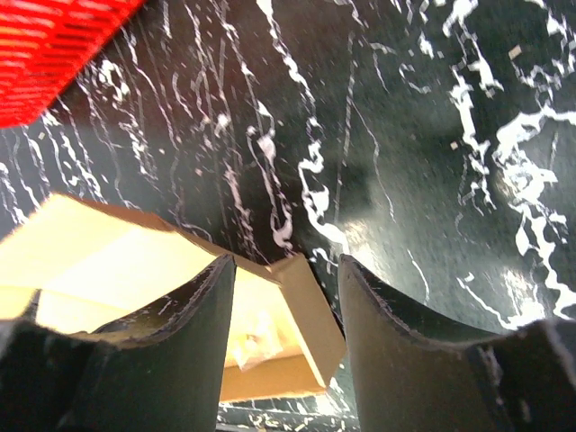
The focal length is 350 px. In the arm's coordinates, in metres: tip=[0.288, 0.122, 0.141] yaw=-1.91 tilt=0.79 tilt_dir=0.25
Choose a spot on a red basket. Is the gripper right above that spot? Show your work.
Red basket: pixel (50, 38)
Spot straight below the gripper: (377, 209)
Error right in the image ≈ -0.253 m
Error up in the image ≈ 0.133 m
Image right, in the arm's axes = (cos(yaw), sin(yaw)) = (cos(-1.91), sin(-1.91)) = (-0.333, -0.943)
Image up, in the arm's axes = (-sin(yaw), cos(yaw)) = (0.943, -0.333)
Move = error right × image right + error up × image up = -0.253 × (-0.333, -0.943) + 0.133 × (0.943, -0.333) = (0.210, 0.194) m
Goal = tip + move = (0.288, 0.122) + (0.210, 0.194) = (0.498, 0.316) m
Length of the move = √(0.210² + 0.194²) = 0.286 m
Lined up (within 0.02 m)? 0.286 ≥ 0.02, so no
